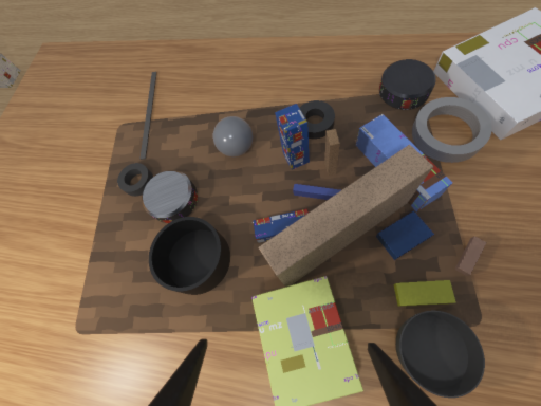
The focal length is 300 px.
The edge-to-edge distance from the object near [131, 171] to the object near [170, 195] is 14 millimetres.
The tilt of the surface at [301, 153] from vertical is 0°.
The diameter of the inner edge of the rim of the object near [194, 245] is 96 millimetres.
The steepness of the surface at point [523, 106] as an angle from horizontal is 0°.
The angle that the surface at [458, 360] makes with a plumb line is 90°.
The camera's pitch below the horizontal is 66°.
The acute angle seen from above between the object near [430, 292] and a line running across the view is 2°.
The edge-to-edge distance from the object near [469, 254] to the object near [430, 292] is 21 millimetres.
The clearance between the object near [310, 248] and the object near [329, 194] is 17 millimetres.
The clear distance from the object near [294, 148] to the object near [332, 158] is 25 millimetres.
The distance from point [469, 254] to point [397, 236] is 93 millimetres.
